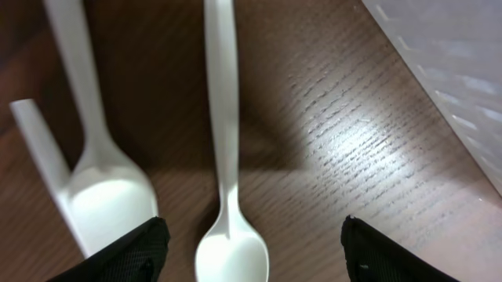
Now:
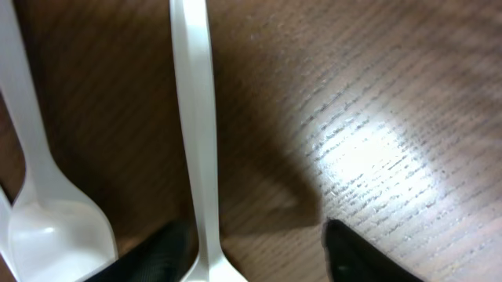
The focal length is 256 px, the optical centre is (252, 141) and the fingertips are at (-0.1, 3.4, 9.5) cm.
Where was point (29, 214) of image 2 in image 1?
[89, 176]
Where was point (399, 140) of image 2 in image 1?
[385, 121]
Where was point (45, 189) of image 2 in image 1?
[103, 157]
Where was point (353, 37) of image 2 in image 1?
[350, 37]
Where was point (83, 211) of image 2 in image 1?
[131, 174]
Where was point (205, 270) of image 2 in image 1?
[226, 225]
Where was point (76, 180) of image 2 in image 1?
[127, 150]
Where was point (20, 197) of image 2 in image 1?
[81, 162]
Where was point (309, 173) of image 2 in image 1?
[311, 147]
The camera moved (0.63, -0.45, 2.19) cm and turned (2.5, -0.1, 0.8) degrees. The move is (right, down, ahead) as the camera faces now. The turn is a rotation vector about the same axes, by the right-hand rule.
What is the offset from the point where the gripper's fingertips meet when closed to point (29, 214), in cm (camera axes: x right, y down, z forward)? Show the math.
In image 1: (89, 176)
Lens distortion: small
Corrected for the turn = (89, 176) rotated by (-2.5, 0.1, -0.8) degrees = (89, 190)
Shift in x = 89 - 29 = 60 px
Pixels from centre = 89 - 252 = -163 px
Depth = (focal length * move right - pixels from centre * move ahead) / shift = (256 * 0.63 - (-163) * 2.19) / 60 = (161.28 - (-356.97)) / 60 = 518.25 / 60 = 8.6 cm
Right of the camera ~ -7.7 cm
Down from the camera ~ 2.5 cm
Offset = (right, down, depth) - fingertips = (-7.7, 2.5, 8.6) - (-0.1, 3.4, 9.5) = (-7.6, -0.9, -0.9) cm
Between the fingers? no
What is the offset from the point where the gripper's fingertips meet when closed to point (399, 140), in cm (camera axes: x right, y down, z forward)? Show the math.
In image 1: (385, 121)
Lens distortion: small
Corrected for the turn = (385, 121) rotated by (-2.5, 0.1, -0.8) degrees = (385, 130)
Shift in x = 385 - 399 = -14 px
Pixels from centre = 385 - 252 = 133 px
Depth = (focal length * move right - pixels from centre * move ahead) / shift = (256 * 0.63 - 133 * 2.19) / (-14) = (161.28 - 291.27) / (-14) = -129.99 / (-14) = 9.3 cm
Right of the camera = (x - centre x) * depth / focal length = (399 - 252) * 9.3 / 256 = 5.3 cm
Down from the camera = (y - centre y) * depth / focal length = (140 - 141) * 9.3 / 256 = 0.0 cm
Offset = (right, down, depth) - fingertips = (5.3, 0.0, 9.3) - (-0.1, 3.4, 9.5) = (5.4, -3.4, -0.2) cm
Between the fingers? no
